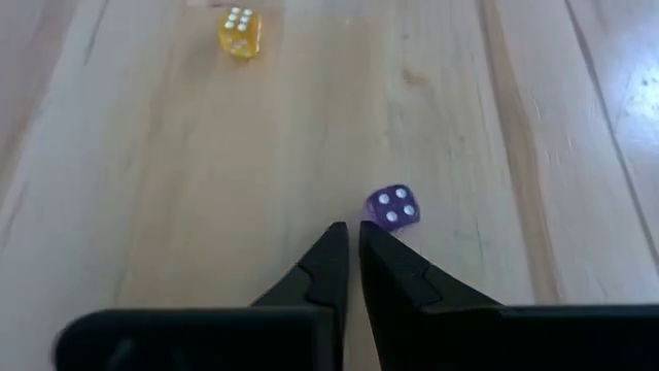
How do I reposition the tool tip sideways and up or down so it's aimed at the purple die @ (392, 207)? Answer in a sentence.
In its own frame, the gripper should go toward the purple die @ (392, 207) by 0.4 in to the right and 0.4 in up.
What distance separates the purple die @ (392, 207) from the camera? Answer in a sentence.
The depth of the purple die @ (392, 207) is 4.2 in.
